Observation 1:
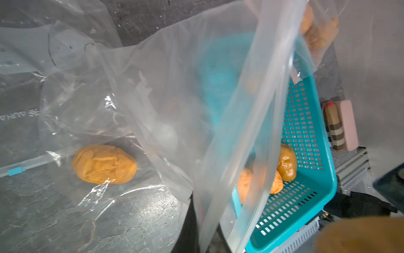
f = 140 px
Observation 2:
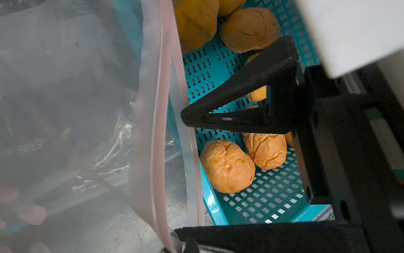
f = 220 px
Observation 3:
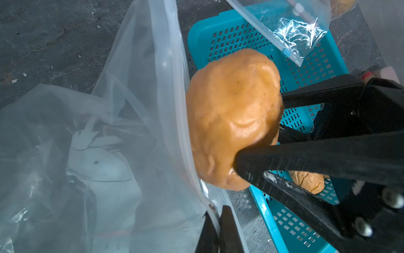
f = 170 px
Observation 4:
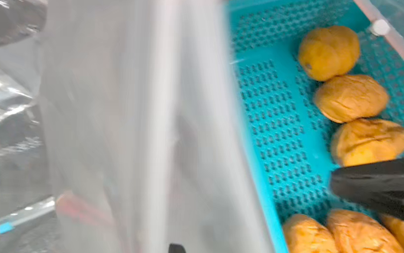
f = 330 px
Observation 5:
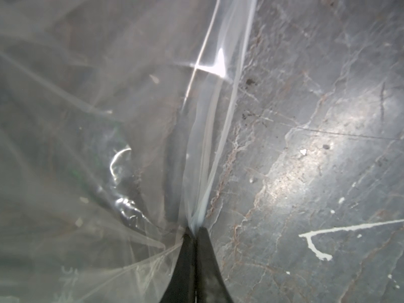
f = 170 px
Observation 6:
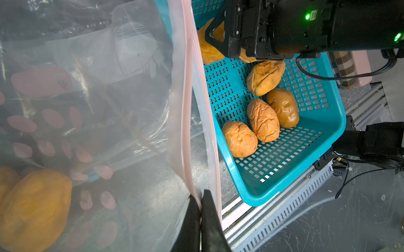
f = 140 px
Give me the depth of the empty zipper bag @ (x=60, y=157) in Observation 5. Around 3.3 inches.
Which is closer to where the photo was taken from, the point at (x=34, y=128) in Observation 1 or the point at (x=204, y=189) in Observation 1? The point at (x=204, y=189) in Observation 1.
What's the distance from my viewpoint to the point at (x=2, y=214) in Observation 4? Around 14.4 inches.
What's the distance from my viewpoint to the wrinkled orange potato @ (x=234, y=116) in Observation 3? Around 3.7 inches.
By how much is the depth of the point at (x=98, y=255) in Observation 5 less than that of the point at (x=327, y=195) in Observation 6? 11.9 inches.
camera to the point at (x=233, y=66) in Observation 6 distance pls Around 12.5 inches.
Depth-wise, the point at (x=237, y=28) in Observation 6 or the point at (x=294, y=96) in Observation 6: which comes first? The point at (x=237, y=28) in Observation 6.
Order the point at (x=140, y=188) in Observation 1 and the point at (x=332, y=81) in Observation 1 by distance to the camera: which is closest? The point at (x=140, y=188) in Observation 1.
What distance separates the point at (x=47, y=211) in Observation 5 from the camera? Around 3.6 inches.
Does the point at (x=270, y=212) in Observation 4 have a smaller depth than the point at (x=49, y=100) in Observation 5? Nope.
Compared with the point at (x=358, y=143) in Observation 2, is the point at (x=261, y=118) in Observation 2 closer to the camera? Nope.
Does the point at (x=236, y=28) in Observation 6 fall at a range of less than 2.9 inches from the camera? Nope.
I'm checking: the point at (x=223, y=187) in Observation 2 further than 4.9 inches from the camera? Yep.
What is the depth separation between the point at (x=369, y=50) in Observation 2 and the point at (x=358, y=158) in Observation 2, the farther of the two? Around 1.1 inches.
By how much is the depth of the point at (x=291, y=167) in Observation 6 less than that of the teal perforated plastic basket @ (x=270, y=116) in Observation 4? 8.5 inches.
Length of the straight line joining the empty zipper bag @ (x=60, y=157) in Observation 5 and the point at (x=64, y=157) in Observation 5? Around 0.1 inches.
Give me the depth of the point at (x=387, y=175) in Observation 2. Around 3.1 inches.
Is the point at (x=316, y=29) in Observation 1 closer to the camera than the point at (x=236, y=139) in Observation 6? Nope.
